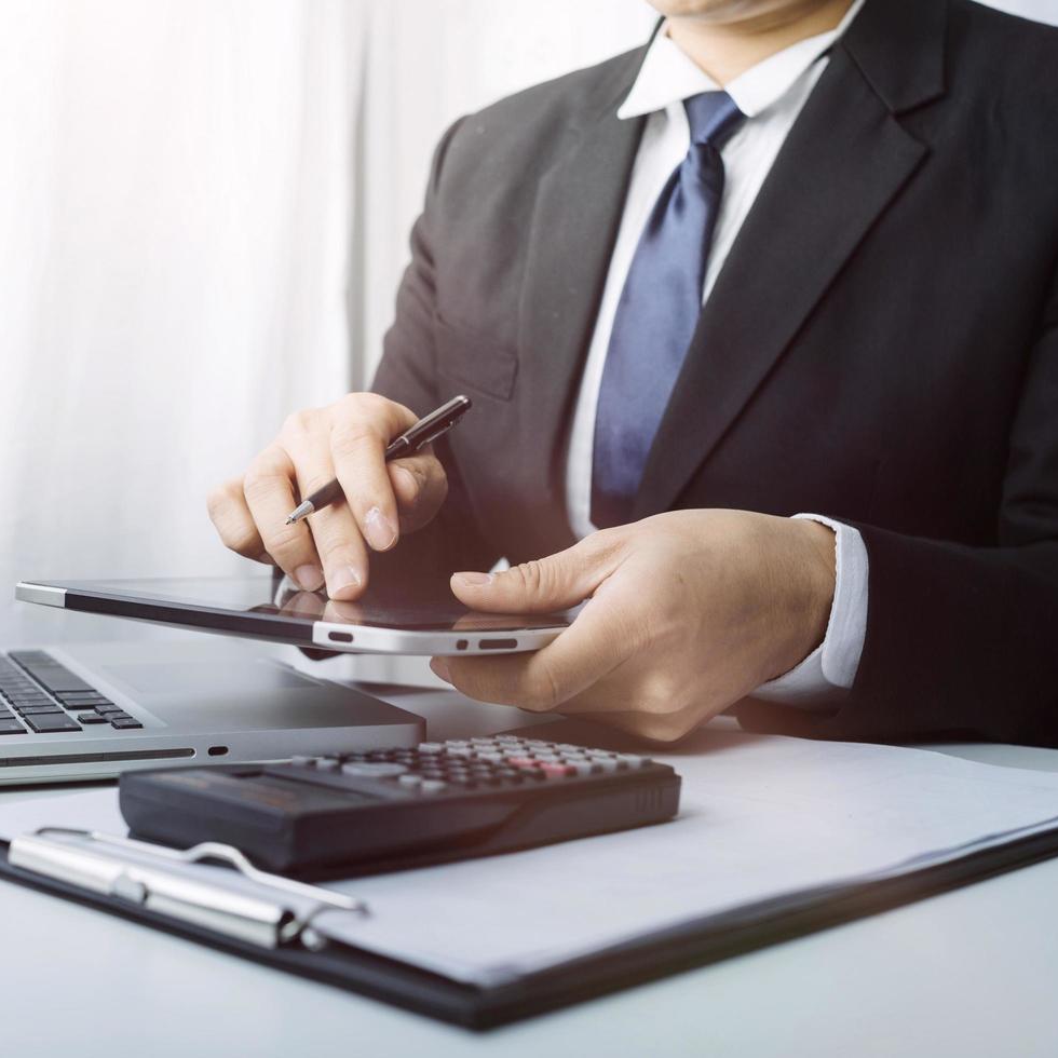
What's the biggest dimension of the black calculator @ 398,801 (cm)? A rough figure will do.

about 15 cm

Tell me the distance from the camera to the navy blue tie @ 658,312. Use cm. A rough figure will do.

about 106 cm

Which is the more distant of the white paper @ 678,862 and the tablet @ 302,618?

the tablet

